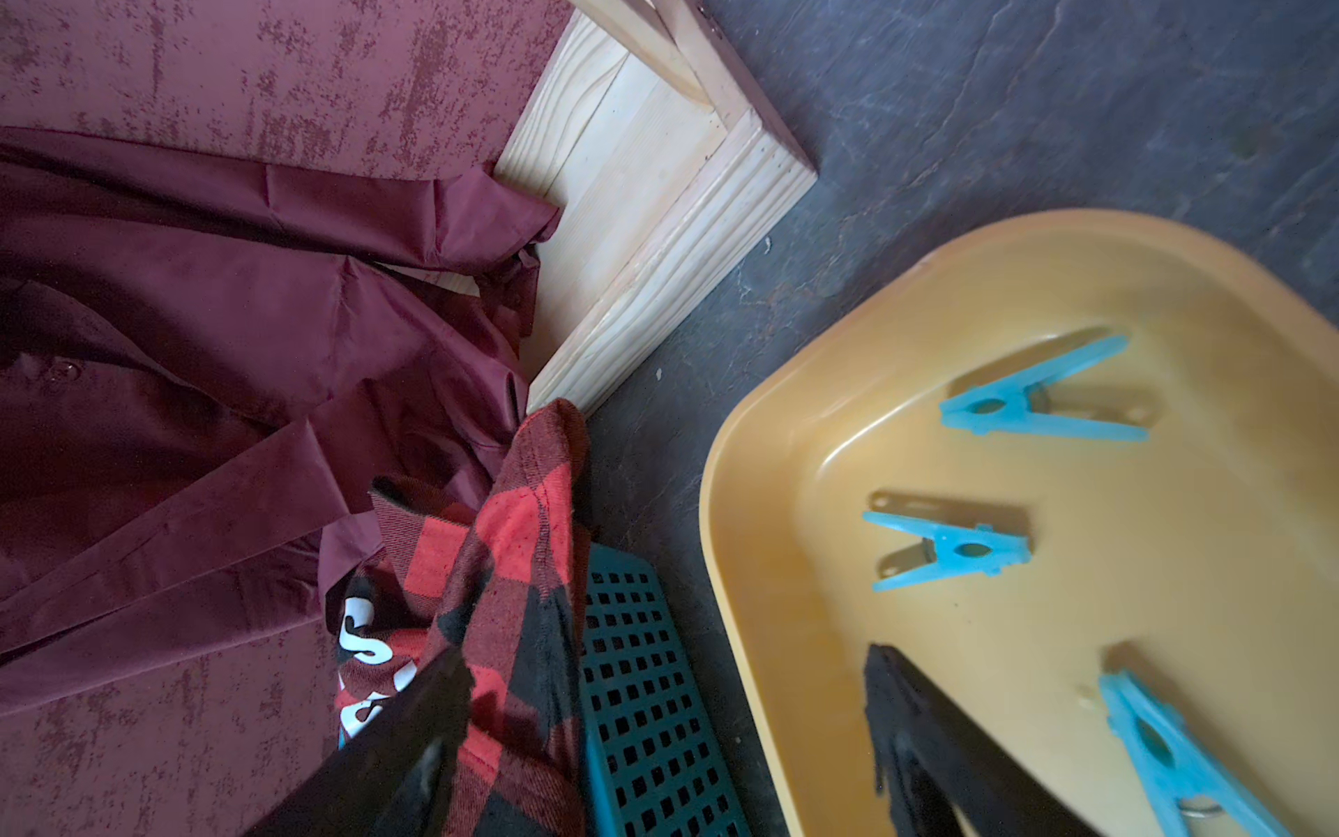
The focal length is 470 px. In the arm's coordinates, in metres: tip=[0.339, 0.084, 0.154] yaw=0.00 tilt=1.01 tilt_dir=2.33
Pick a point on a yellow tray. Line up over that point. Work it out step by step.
Yellow tray: pixel (856, 434)
Going straight down, the gripper lands at: (923, 597)
Gap right in the picture: about -0.021 m
Gap up in the picture: about 0.063 m
Picture right, in the arm's axes = (cos(yaw), sin(yaw)) = (cos(0.00), sin(0.00)) = (1.000, 0.000)
Picture up, in the arm's axes = (-sin(yaw), cos(yaw)) = (0.000, 1.000)
Move = gap right * picture right + gap up * picture up = -0.021 * (1.000, 0.000) + 0.063 * (0.000, 1.000) = (-0.021, 0.063) m
Target = tip + move = (0.339, 0.084) + (-0.021, 0.063) = (0.318, 0.147) m
Distance to move = sqrt((-0.021)^2 + 0.063^2) = 0.066 m
Already lined up (within 0.02 m)? 0.066 >= 0.02, so no
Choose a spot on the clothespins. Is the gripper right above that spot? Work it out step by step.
Clothespins: pixel (950, 549)
Going straight down, the gripper lands at: (923, 597)
Gap right in the picture: about 0.014 m
Gap up in the picture: about 0.019 m
Picture right, in the arm's axes = (cos(yaw), sin(yaw)) = (cos(0.00), sin(0.00)) = (1.000, 0.000)
Picture up, in the arm's axes = (-sin(yaw), cos(yaw)) = (0.000, 1.000)
Move = gap right * picture right + gap up * picture up = 0.014 * (1.000, 0.000) + 0.019 * (0.000, 1.000) = (0.014, 0.019) m
Target = tip + move = (0.339, 0.084) + (0.014, 0.019) = (0.353, 0.103) m
Distance to move = sqrt(0.014^2 + 0.019^2) = 0.024 m
Lined up (within 0.02 m)? 0.024 >= 0.02, so no
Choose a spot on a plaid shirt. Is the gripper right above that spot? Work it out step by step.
Plaid shirt: pixel (521, 521)
Going straight down, the gripper lands at: (923, 597)
Gap right in the picture: about -0.108 m
Gap up in the picture: about 0.027 m
Picture right, in the arm's axes = (cos(yaw), sin(yaw)) = (cos(0.00), sin(0.00)) = (1.000, 0.000)
Picture up, in the arm's axes = (-sin(yaw), cos(yaw)) = (0.000, 1.000)
Move = gap right * picture right + gap up * picture up = -0.108 * (1.000, 0.000) + 0.027 * (0.000, 1.000) = (-0.108, 0.027) m
Target = tip + move = (0.339, 0.084) + (-0.108, 0.027) = (0.231, 0.111) m
Distance to move = sqrt((-0.108)^2 + 0.027^2) = 0.111 m
Lined up (within 0.02 m)? 0.111 >= 0.02, so no
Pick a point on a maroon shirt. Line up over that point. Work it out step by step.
Maroon shirt: pixel (217, 305)
Going straight down, the gripper lands at: (923, 597)
Gap right in the picture: about -0.386 m
Gap up in the picture: about 0.167 m
Picture right, in the arm's axes = (cos(yaw), sin(yaw)) = (cos(0.00), sin(0.00)) = (1.000, 0.000)
Picture up, in the arm's axes = (-sin(yaw), cos(yaw)) = (0.000, 1.000)
Move = gap right * picture right + gap up * picture up = -0.386 * (1.000, 0.000) + 0.167 * (0.000, 1.000) = (-0.386, 0.167) m
Target = tip + move = (0.339, 0.084) + (-0.386, 0.167) = (-0.047, 0.251) m
Distance to move = sqrt((-0.386)^2 + 0.167^2) = 0.421 m
Already lined up (within 0.02 m)? 0.421 >= 0.02, so no
